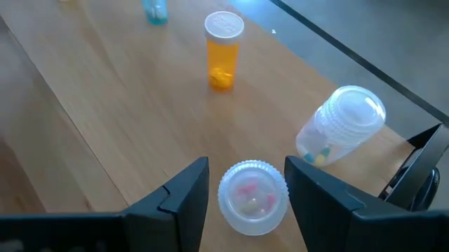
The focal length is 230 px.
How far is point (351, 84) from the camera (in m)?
1.470
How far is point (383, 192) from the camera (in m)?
0.164
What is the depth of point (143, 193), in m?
0.156
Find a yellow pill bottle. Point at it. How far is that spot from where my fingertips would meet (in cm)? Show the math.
Where the fingertips would meet: at (251, 164), depth: about 10.9 cm
Yellow pill bottle: at (223, 24), depth: about 14.8 cm
Forward = object depth - fingertip depth = 14.8 - 10.9 = 3.9 cm
Right of the fingertips: about -1.4 cm
Down from the fingertips: about -8.5 cm
Distance = sqrt(forward^2 + right^2 + down^2) = sqrt(3.9^2 + (-1.4)^2 + (-8.5)^2) = 9.5 cm
